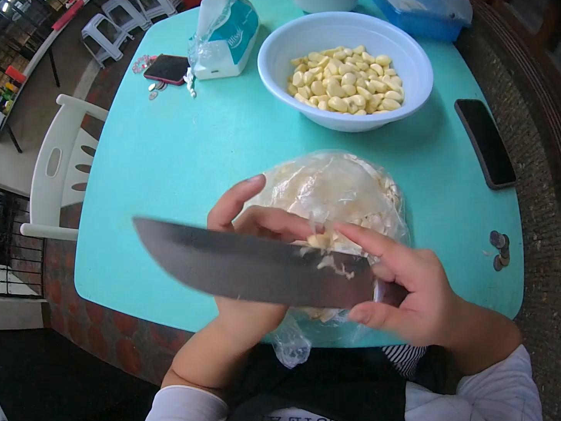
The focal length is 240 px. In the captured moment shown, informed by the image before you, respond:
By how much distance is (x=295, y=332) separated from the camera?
0.213 meters

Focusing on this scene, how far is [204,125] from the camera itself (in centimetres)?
39.9

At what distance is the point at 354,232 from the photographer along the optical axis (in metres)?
0.164

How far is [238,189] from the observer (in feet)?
0.486

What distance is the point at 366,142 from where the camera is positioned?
1.071 ft

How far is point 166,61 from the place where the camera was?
45.9cm

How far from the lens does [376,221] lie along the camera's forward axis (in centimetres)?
24.2

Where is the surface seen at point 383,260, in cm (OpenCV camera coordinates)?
(7.3, 3.4, 15.3)

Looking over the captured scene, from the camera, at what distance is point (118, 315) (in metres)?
1.041

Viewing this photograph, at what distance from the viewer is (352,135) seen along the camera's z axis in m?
0.332
